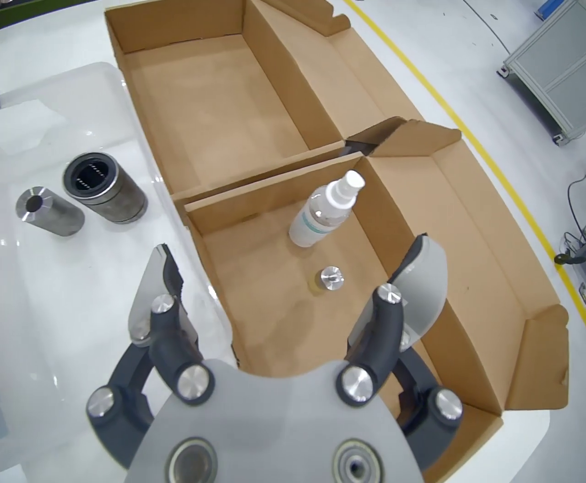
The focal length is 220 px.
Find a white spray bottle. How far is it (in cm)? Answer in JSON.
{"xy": [324, 215], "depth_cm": 19.2}
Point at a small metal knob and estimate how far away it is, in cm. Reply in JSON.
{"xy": [332, 278], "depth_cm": 22.7}
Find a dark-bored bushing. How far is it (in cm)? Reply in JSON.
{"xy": [105, 185], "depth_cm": 19.6}
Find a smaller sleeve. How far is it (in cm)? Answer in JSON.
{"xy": [47, 211], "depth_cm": 19.9}
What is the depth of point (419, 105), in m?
1.40
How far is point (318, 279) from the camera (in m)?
0.24
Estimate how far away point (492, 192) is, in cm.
34.6
